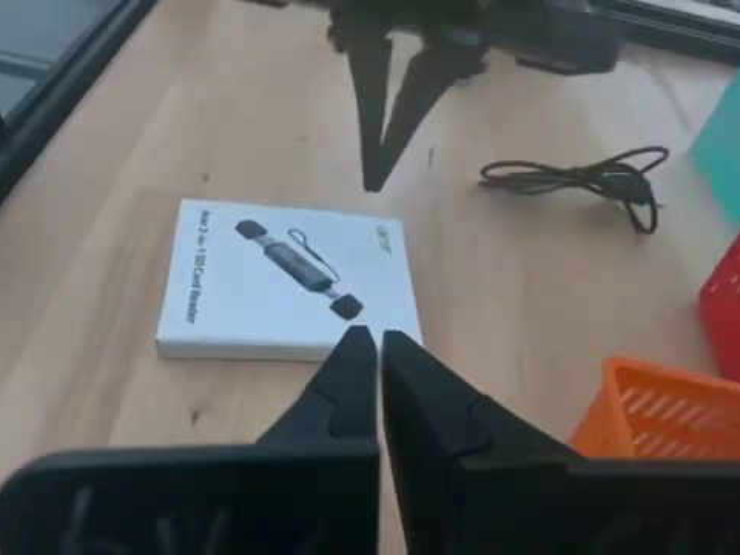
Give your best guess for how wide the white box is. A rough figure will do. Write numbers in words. Twelve centimetres.
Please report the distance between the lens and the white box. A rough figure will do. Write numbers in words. Twenty-three centimetres.
